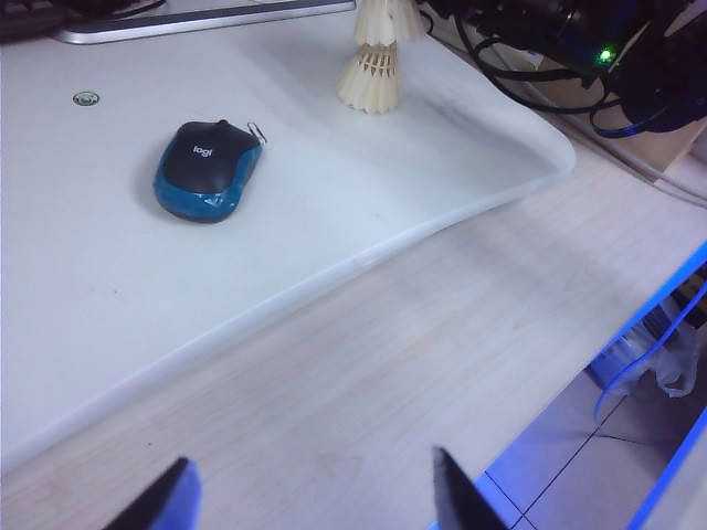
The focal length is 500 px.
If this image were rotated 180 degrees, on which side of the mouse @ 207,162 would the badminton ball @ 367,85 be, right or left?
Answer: Left
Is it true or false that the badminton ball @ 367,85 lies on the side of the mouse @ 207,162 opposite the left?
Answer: True
